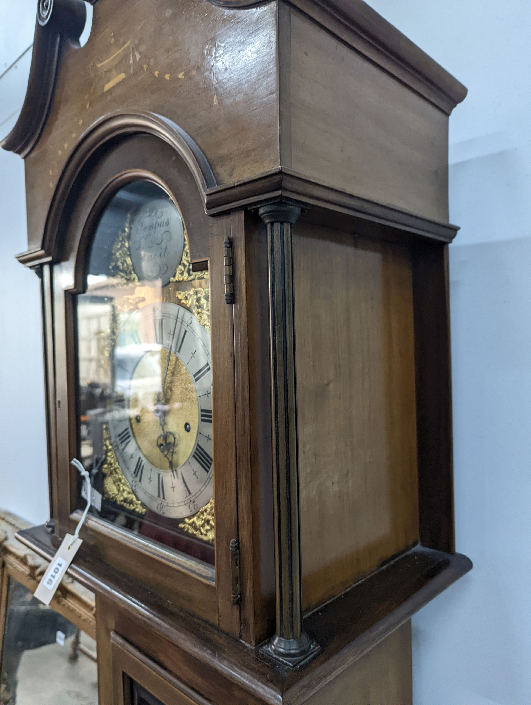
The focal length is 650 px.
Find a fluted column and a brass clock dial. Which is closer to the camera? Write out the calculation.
Fluted column: at (286, 436), depth ≈ 57.2 cm
Brass clock dial: at (163, 410), depth ≈ 73.0 cm
Compare the depths: 57.2 < 73.0
Answer: fluted column
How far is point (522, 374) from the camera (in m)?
0.769
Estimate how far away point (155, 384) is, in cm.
73.9
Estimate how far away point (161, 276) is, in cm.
72.6
